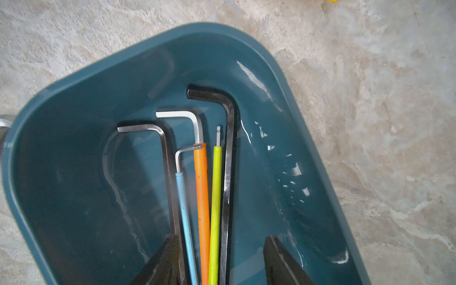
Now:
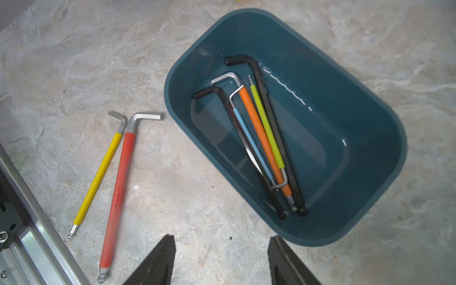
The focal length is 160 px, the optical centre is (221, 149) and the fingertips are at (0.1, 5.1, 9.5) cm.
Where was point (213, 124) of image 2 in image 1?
[139, 181]
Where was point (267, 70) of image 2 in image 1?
[246, 130]
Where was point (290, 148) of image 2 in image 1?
[236, 255]
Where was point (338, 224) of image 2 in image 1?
out of view
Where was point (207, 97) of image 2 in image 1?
[144, 135]
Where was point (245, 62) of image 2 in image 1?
[220, 104]
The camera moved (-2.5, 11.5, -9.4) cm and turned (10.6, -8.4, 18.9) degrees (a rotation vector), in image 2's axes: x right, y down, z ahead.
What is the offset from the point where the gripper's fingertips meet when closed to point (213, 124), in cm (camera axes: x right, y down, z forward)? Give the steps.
Match in image 1: (139, 181)
Lens distortion: small
Without the rotation = (139, 181) rotated by (-10.6, 8.4, -18.9) degrees = (181, 232)
Parallax in y = 232 - 124 = 108 px
Pixels from centre = 232 - 149 = 83 px
Depth = (focal length * move down - pixels from centre * move ahead) / parallax = (160 * 11.5 - 83 * (-9.4)) / 108 = (1840 - (-780.2)) / 108 = 2620.2 / 108 = 24.3 cm
Right of the camera: about -1.3 cm
Down from the camera: about -3.5 cm
Offset = (right, down, depth) - fingertips = (-1.3, -3.5, 24.3) - (0.1, 5.1, 9.5) = (-1.4, -8.6, 14.8) cm
Between the fingers? no
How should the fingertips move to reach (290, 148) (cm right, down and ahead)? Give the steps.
Match in image 1: (236, 255)
Lens distortion: small
Without the rotation = (236, 255) rotated by (-10.6, 8.4, -18.9) degrees = (311, 292)
Parallax in y = 292 - 148 = 144 px
Pixels from centre = 292 - 149 = 143 px
Depth = (focal length * move down - pixels from centre * move ahead) / parallax = (160 * 11.5 - 143 * (-9.4)) / 144 = (1840 - (-1344.2)) / 144 = 3184.2 / 144 = 22.1 cm
Right of the camera = (x - centre x) * depth / focal length = (290 - 221) * 22.1 / 160 = 9.5 cm
Down from the camera = (y - centre y) * depth / focal length = (148 - 149) * 22.1 / 160 = -0.1 cm
Offset = (right, down, depth) - fingertips = (9.5, -0.1, 22.1) - (0.1, 5.1, 9.5) = (9.4, -5.2, 12.6) cm
Between the fingers? no
